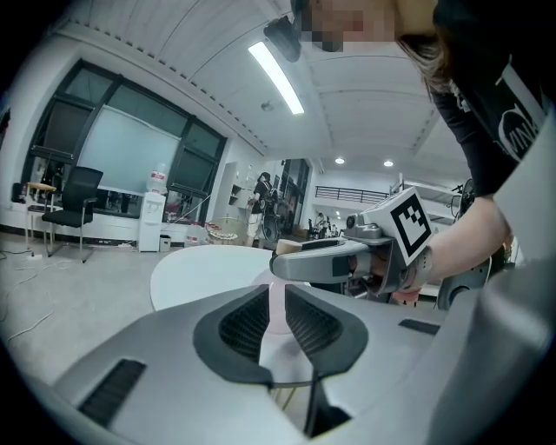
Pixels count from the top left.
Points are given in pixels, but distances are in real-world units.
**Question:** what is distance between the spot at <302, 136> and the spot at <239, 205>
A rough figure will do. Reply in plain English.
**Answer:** I'd say 2.2 metres.

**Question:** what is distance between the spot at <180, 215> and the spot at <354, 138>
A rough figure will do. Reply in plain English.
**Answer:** I'd say 4.1 metres.

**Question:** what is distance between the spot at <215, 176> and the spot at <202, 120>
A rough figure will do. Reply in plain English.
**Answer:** I'd say 1.3 metres.

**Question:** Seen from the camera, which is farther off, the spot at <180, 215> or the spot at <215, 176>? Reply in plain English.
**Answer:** The more distant is the spot at <215, 176>.

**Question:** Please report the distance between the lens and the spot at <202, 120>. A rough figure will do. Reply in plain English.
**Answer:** Roughly 2.2 metres from the viewpoint.

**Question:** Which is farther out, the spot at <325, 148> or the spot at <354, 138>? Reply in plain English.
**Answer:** Farther: the spot at <325, 148>

